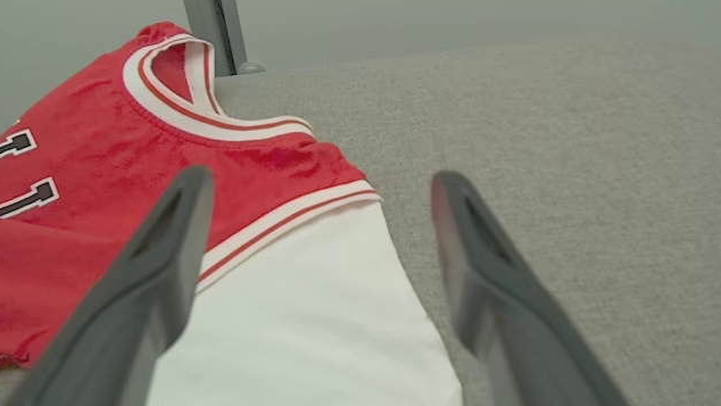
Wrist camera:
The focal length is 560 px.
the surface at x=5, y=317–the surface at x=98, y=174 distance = 0.090 m.
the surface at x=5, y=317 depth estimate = 0.213 m.
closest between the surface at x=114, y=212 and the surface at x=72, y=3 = The surface at x=114, y=212.
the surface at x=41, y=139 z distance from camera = 0.281 m.
